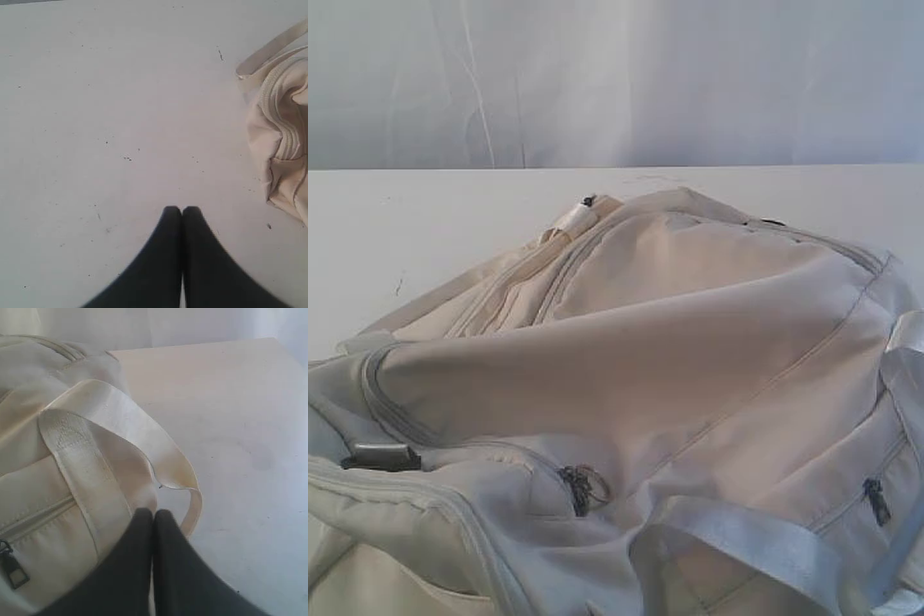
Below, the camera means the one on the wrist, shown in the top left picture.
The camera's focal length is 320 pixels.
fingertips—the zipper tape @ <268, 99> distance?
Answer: 140 mm
